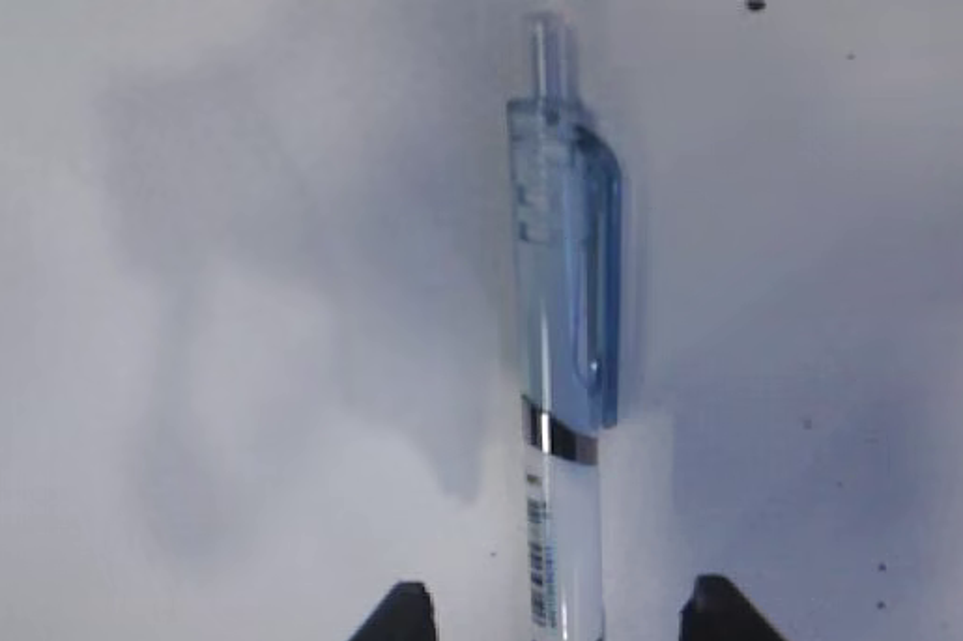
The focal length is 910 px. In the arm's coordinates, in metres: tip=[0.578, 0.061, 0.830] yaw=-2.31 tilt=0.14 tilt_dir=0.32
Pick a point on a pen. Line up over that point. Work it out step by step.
Pen: pixel (563, 169)
Going straight down, the gripper lands at: (565, 532)
Error right in the image ≈ -0.001 m
Error up in the image ≈ 0.053 m
Image right, in the arm's axes = (cos(yaw), sin(yaw)) = (cos(-2.31), sin(-2.31)) = (-0.674, -0.739)
Image up, in the arm's axes = (-sin(yaw), cos(yaw)) = (0.739, -0.674)
Move = error right · image right + error up · image up = -0.001 · (-0.674, -0.739) + 0.053 · (0.739, -0.674) = (0.040, -0.035) m
Goal = tip + move = (0.578, 0.061) + (0.040, -0.035) = (0.618, 0.026) m
Distance to move = √(0.040² + (-0.035)²) = 0.053 m
Already lined up (within 0.02 m)? 0.053 ≥ 0.02, so no
